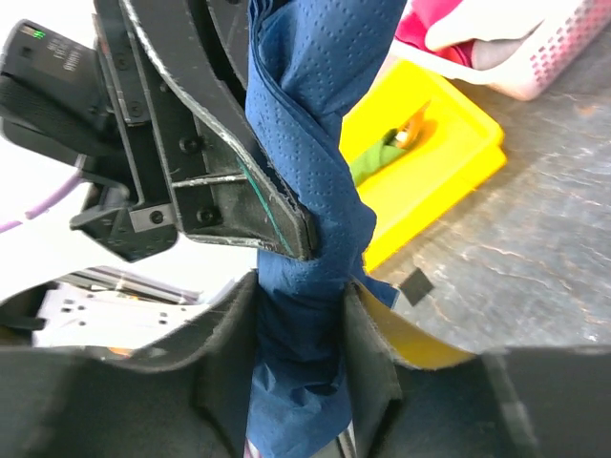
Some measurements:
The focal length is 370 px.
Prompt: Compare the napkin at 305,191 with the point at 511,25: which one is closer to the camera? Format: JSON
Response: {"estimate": "napkin at 305,191"}

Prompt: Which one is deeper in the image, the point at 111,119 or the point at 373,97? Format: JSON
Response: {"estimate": "point at 373,97"}

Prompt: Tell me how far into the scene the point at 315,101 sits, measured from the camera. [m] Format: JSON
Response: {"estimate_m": 0.091}

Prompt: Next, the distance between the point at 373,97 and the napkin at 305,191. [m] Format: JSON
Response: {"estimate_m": 0.541}

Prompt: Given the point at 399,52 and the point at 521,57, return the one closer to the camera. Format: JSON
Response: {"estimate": "point at 521,57"}

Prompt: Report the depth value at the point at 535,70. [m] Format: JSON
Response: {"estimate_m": 0.390}

